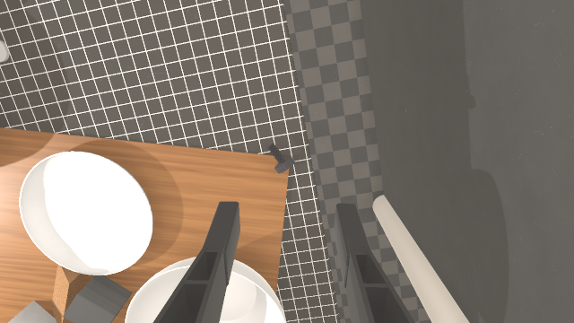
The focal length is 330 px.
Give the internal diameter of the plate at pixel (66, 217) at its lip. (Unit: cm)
16
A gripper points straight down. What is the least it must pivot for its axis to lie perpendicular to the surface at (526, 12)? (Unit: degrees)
90
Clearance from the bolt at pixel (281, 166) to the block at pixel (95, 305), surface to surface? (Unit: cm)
27
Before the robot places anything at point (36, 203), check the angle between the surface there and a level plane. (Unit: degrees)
24
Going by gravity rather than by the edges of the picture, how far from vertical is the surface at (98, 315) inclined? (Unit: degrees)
90
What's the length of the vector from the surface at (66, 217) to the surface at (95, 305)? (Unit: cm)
12
